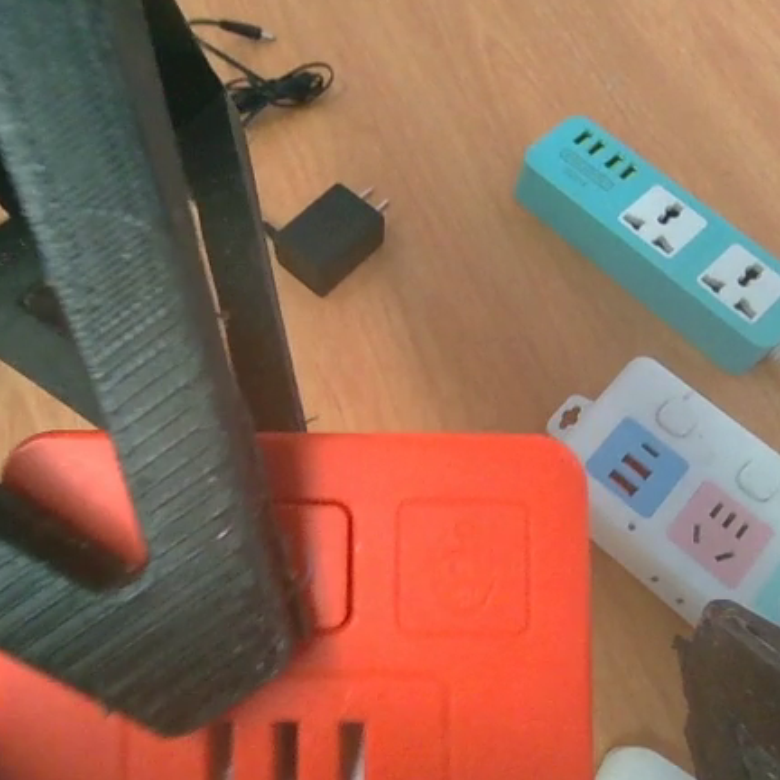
<question>Splitting the photo into two halves along a vertical line through the gripper, is the white power strip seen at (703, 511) missing from the left or right part?</question>
<answer>left</answer>
<question>If you swept your gaze across the photo from one side edge to the other, which edge, right or left, should you start from to reach the white power strip as early as possible?</question>
<answer>right</answer>
